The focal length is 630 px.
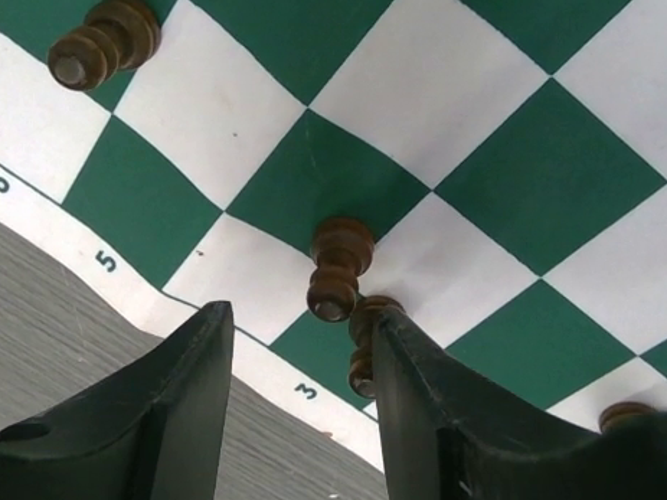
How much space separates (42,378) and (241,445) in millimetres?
76

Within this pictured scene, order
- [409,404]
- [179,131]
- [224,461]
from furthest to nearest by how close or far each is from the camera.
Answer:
[224,461] > [179,131] > [409,404]

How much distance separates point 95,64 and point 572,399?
0.503ft

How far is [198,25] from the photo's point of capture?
136mm

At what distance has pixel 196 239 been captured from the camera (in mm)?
170

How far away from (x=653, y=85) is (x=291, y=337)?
114 mm

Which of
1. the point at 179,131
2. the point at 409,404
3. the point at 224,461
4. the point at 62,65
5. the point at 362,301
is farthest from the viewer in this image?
the point at 224,461

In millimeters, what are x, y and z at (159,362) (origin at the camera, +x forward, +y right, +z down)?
(102, -29, 18)

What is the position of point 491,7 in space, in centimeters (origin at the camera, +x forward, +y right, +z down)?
(12.5, 3.2, -4.9)

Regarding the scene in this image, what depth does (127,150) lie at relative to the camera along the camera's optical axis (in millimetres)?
158

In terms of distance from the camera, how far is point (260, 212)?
0.162 metres

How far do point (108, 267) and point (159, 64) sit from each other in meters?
0.067

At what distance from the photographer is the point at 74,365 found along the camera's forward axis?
8.43 inches

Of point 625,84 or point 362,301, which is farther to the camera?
point 362,301

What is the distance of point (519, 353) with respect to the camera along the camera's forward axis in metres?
0.176

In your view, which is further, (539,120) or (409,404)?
(539,120)

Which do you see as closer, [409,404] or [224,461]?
[409,404]

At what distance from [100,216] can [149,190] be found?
19 millimetres

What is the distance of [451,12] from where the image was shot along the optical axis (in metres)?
0.126

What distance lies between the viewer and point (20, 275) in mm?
193

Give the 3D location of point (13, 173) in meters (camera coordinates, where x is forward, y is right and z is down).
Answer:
(0.168, -0.089, -0.021)

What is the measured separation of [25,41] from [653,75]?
141mm

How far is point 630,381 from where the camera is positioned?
175 millimetres
